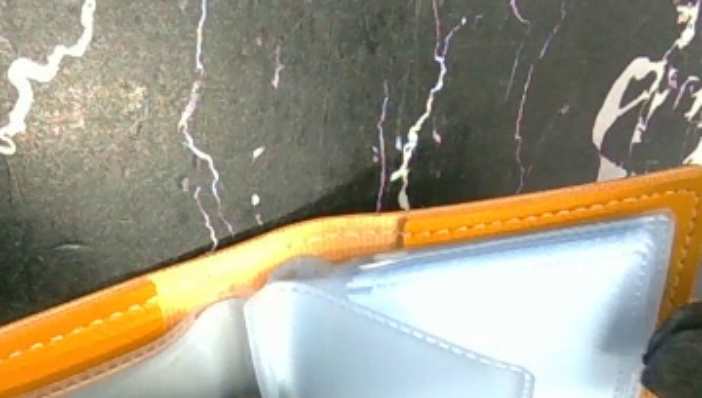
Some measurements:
Which of the surface at (351, 121) and the surface at (472, 170) is at the front, depth-wise? -> The surface at (351, 121).
Looking at this photo, what's the depth of the surface at (404, 157)? -> ~5.8in.
Need depth of the surface at (90, 260) from the camera. -> ~4.6in.
the depth at the surface at (383, 14)? -> ~5.3in.
What depth does the camera see the surface at (12, 237) at? -> ~4.3in.
How far away from the viewer does the surface at (164, 155) sit? -> ~4.7in.
